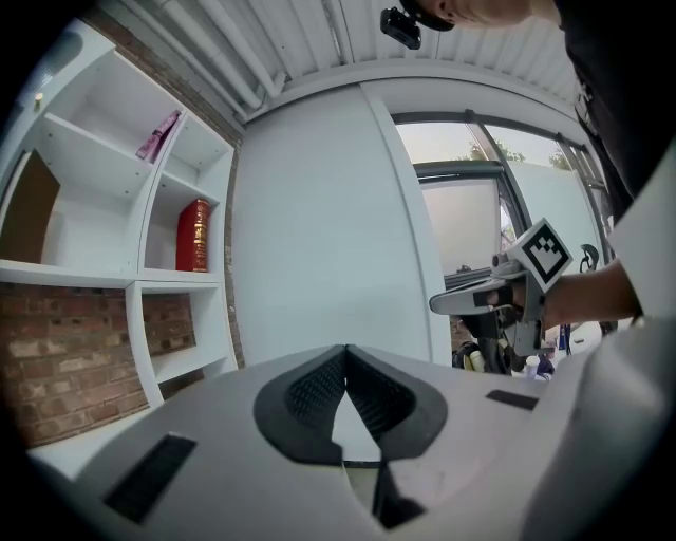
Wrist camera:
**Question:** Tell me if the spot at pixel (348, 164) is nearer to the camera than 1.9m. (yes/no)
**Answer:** Yes

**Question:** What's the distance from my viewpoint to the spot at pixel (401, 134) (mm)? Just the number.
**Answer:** 1080

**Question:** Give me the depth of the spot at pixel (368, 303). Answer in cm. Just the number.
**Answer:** 72.0

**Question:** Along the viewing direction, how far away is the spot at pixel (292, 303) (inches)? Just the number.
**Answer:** 31.3

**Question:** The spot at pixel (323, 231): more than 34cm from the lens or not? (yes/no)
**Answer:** Yes

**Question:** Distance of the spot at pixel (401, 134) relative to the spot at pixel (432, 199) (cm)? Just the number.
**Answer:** 63.3

